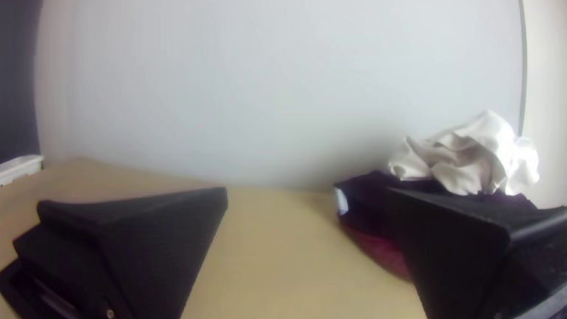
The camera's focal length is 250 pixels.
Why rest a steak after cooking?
Resting lets the juices settle, so less runs out when it is cut.

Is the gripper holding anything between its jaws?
No, nothing.

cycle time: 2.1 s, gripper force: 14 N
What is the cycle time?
The cycle time is 2.1 s.

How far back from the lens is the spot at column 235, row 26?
around 61.4 cm

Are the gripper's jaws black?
Yes, they are.

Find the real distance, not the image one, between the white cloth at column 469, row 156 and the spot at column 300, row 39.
around 48.6 cm

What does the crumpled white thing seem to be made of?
It seems to be made of fabric.

